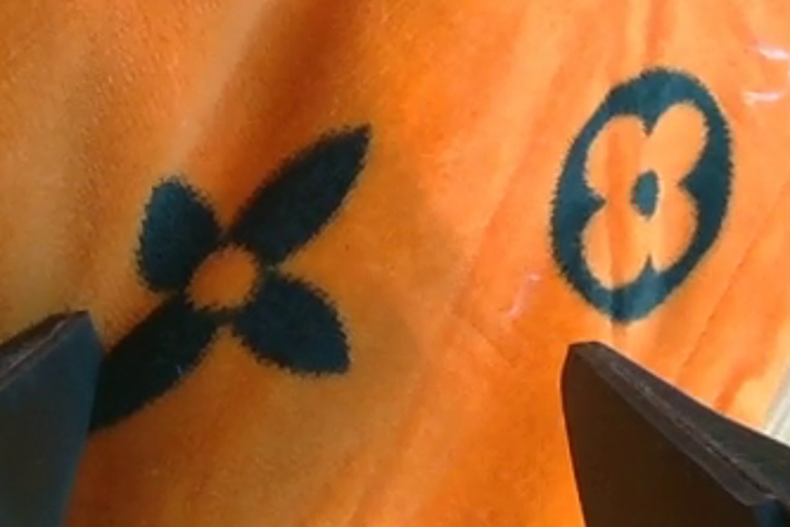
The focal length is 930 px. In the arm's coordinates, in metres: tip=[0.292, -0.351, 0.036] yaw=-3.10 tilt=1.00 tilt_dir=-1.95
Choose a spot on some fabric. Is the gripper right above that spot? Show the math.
Fabric: pixel (378, 29)
Spot straight below the gripper: (312, 347)
Gap right in the picture ~ 0.006 m
Gap up in the picture ~ 0.052 m
Picture right, in the arm's axes = (cos(yaw), sin(yaw)) = (cos(-3.10), sin(-3.10)) = (-0.999, -0.042)
Picture up, in the arm's axes = (-sin(yaw), cos(yaw)) = (0.042, -0.999)
Move = gap right * picture right + gap up * picture up = 0.006 * (-0.999, -0.042) + 0.052 * (0.042, -0.999) = (-0.004, -0.052) m
Goal = tip + move = (0.292, -0.351) + (-0.004, -0.052) = (0.288, -0.403) m
Distance to move = sqrt((-0.004)**2 + (-0.052)**2) = 0.052 m
Lined up (within 0.02 m)? 0.052 >= 0.02, so no
